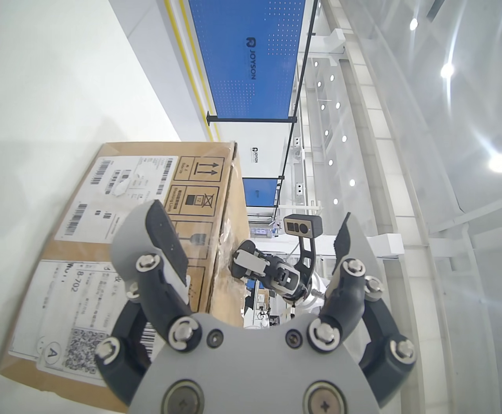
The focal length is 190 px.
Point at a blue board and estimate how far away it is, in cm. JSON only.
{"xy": [248, 40], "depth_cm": 162.8}
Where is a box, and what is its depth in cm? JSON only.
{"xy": [58, 348], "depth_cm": 15.8}
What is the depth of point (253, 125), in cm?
252.6
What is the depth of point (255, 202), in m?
4.768
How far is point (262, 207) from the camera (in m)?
5.028
